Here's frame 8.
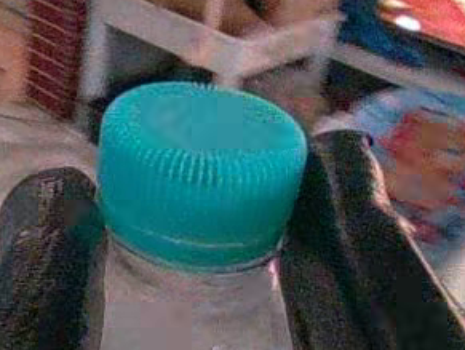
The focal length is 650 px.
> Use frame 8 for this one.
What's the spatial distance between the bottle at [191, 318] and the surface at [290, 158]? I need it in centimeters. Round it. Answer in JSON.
{"estimate_cm": 3}
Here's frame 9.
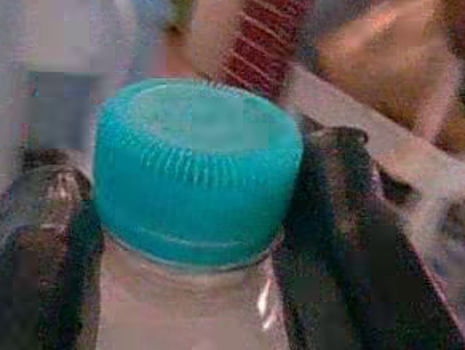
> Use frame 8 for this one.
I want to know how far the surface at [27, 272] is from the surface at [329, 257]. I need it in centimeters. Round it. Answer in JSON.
{"estimate_cm": 3}
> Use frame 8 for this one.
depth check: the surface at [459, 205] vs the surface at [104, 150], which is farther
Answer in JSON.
{"estimate": "surface at [459, 205]"}
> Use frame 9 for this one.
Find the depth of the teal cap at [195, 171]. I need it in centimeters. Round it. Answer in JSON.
{"estimate_cm": 8}
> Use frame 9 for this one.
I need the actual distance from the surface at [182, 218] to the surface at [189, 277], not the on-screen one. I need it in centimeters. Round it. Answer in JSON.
{"estimate_cm": 1}
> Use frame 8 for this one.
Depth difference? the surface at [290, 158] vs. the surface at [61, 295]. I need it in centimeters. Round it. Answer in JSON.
{"estimate_cm": 2}
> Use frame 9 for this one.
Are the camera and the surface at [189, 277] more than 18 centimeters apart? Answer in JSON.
{"estimate": false}
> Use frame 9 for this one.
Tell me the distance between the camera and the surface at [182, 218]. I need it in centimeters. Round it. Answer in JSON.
{"estimate_cm": 8}
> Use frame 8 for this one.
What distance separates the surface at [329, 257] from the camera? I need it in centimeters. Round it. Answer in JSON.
{"estimate_cm": 8}
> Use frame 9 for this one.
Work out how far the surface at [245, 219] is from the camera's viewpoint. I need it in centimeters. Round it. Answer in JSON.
{"estimate_cm": 9}
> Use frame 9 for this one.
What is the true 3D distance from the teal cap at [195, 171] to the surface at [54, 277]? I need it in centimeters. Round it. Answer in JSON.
{"estimate_cm": 2}
